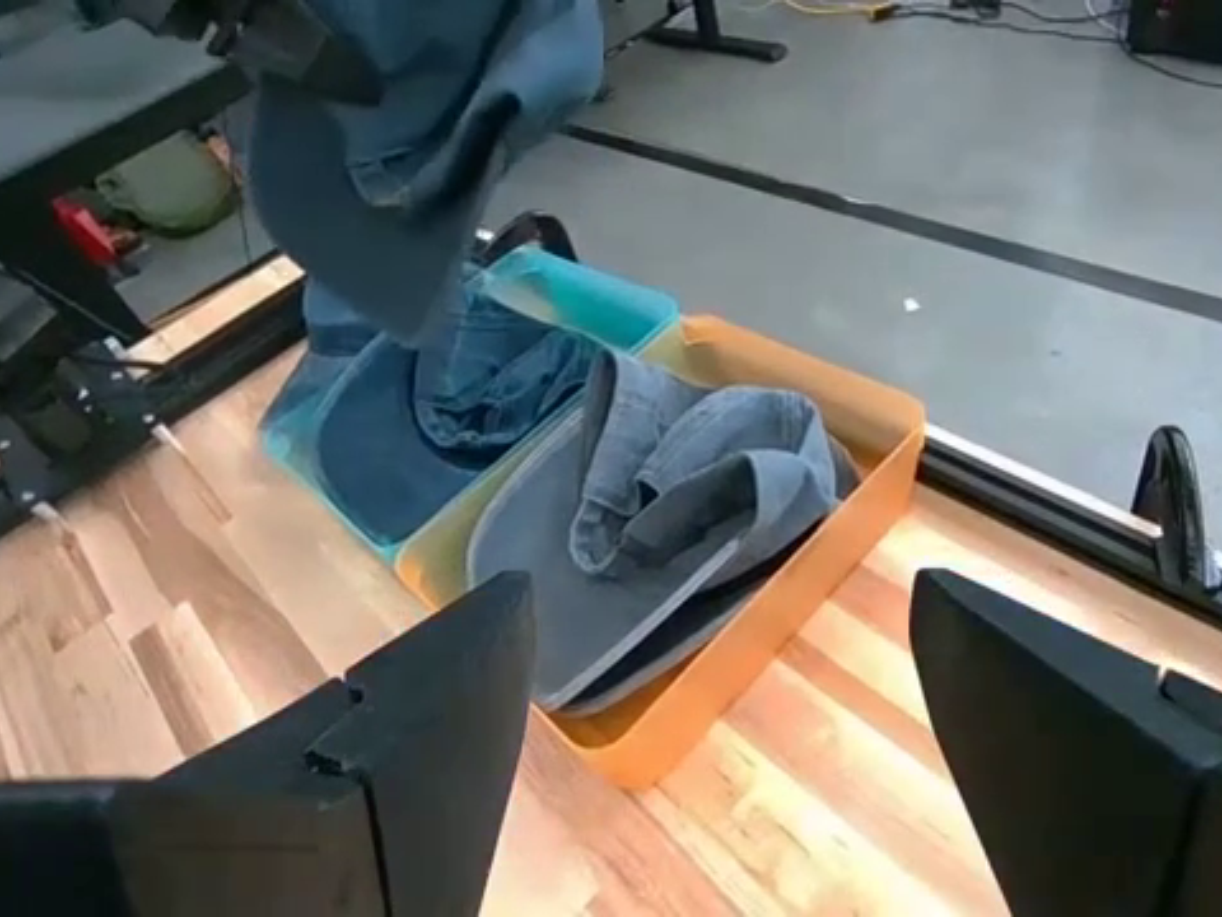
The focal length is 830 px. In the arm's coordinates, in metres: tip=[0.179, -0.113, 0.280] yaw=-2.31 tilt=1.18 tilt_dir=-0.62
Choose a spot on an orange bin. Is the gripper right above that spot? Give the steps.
Orange bin: pixel (635, 739)
Where the gripper would land: below the image
Error right in the image ~ -0.091 m
Error up in the image ~ 0.113 m
Image right, in the arm's axes = (cos(yaw), sin(yaw)) = (cos(-2.31), sin(-2.31)) = (-0.674, -0.739)
Image up, in the arm's axes = (-sin(yaw), cos(yaw)) = (0.739, -0.674)
Move = error right * image right + error up * image up = -0.091 * (-0.674, -0.739) + 0.113 * (0.739, -0.674) = (0.145, -0.009) m
Target = tip + move = (0.179, -0.113) + (0.145, -0.009) = (0.324, -0.122) m
Length of the move = sqrt(0.145**2 + (-0.009)**2) = 0.145 m
Lined up (within 0.02 m)? 0.145 >= 0.02, so no
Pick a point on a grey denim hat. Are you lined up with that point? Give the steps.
Grey denim hat: pixel (653, 508)
Where the gripper would land: below the image
Error right in the image ~ -0.077 m
Error up in the image ~ 0.231 m
Image right, in the arm's axes = (cos(yaw), sin(yaw)) = (cos(-2.31), sin(-2.31)) = (-0.674, -0.739)
Image up, in the arm's axes = (-sin(yaw), cos(yaw)) = (0.739, -0.674)
Move = error right * image right + error up * image up = -0.077 * (-0.674, -0.739) + 0.231 * (0.739, -0.674) = (0.223, -0.099) m
Target = tip + move = (0.179, -0.113) + (0.223, -0.099) = (0.402, -0.212) m
Length of the move = sqrt(0.223**2 + (-0.099)**2) = 0.244 m
Lined up (within 0.02 m)? 0.244 >= 0.02, so no
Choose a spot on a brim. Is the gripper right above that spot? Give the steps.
Brim: pixel (602, 615)
Where the gripper would land: below the image
Error right in the image ~ -0.112 m
Error up in the image ~ 0.189 m
Image right, in the arm's axes = (cos(yaw), sin(yaw)) = (cos(-2.31), sin(-2.31)) = (-0.674, -0.739)
Image up, in the arm's axes = (-sin(yaw), cos(yaw)) = (0.739, -0.674)
Move = error right * image right + error up * image up = -0.112 * (-0.674, -0.739) + 0.189 * (0.739, -0.674) = (0.215, -0.045) m
Target = tip + move = (0.179, -0.113) + (0.215, -0.045) = (0.394, -0.158) m
Length of the move = sqrt(0.215**2 + (-0.045)**2) = 0.220 m
Lined up (within 0.02 m)? 0.220 >= 0.02, so no
